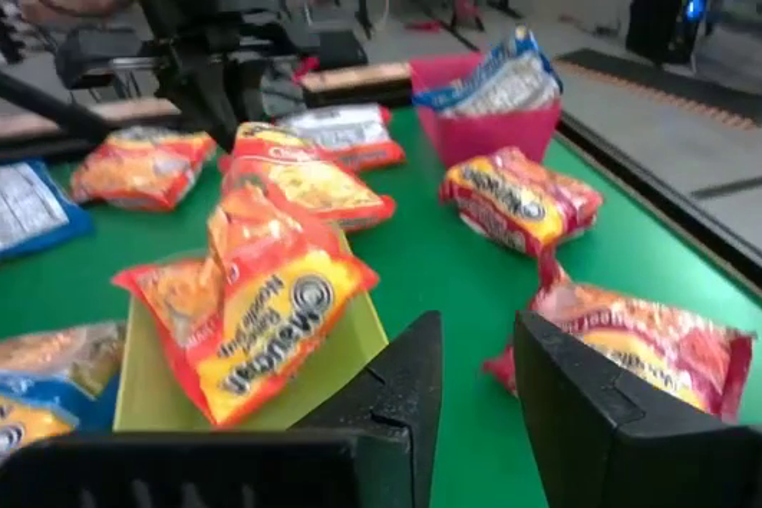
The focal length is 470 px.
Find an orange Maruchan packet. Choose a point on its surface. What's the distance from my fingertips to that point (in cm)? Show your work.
Where the fingertips would meet: pixel (489, 334), depth: about 10.9 cm
Orange Maruchan packet: pixel (138, 172), depth: about 43.8 cm
Forward = object depth - fingertip depth = 43.8 - 10.9 = 32.9 cm
Right of the fingertips: about -30.0 cm
Down from the fingertips: about -9.6 cm
Distance = sqrt(forward^2 + right^2 + down^2) = sqrt(32.9^2 + (-30.0)^2 + (-9.6)^2) = 45.5 cm
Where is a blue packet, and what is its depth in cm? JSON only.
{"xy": [36, 220], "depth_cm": 40.2}
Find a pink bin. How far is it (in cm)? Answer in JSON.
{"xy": [467, 137], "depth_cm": 45.3}
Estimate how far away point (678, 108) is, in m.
2.620
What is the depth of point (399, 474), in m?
0.055
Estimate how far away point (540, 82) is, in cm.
43.4
